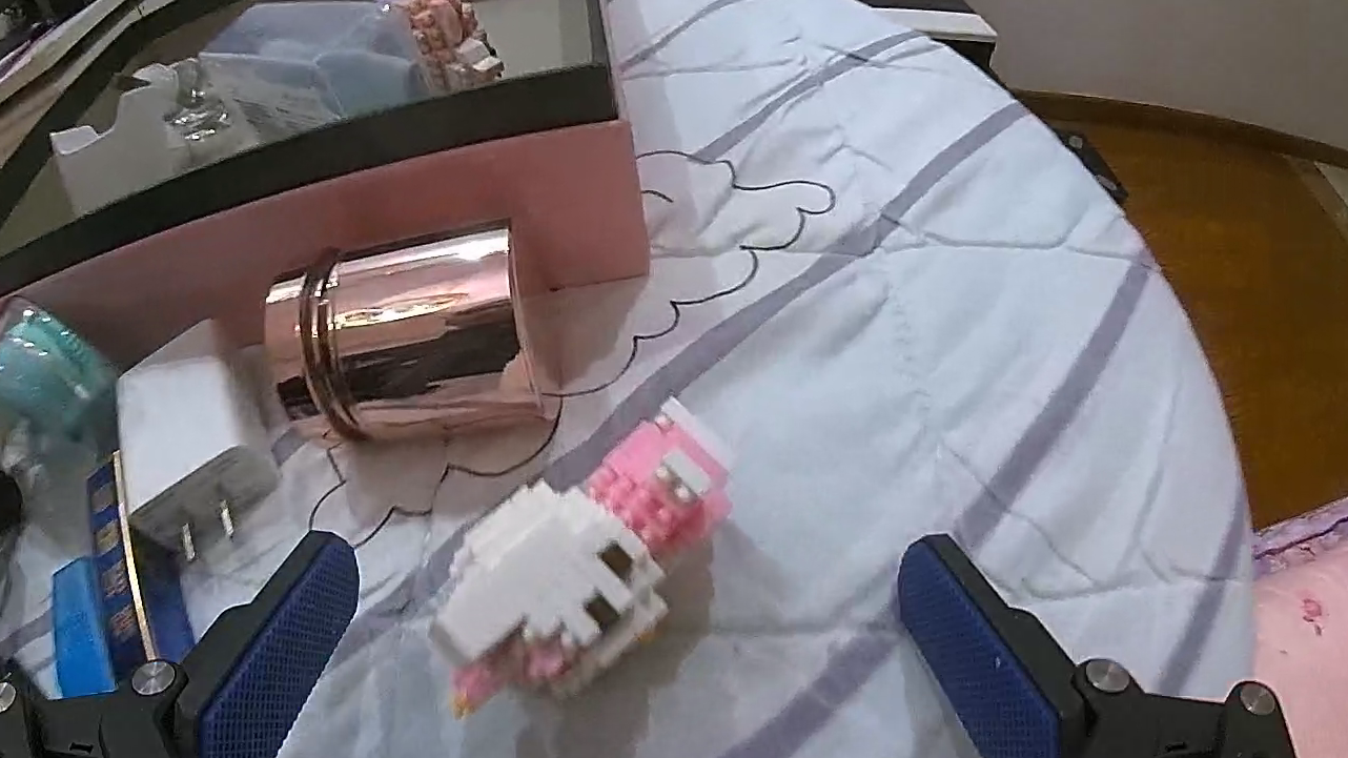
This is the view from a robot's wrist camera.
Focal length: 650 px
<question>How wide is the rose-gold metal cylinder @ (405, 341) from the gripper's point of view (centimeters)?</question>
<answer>That'd be about 4 centimeters.</answer>
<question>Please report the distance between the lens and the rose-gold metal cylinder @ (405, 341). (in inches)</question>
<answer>The depth is 5 inches.</answer>
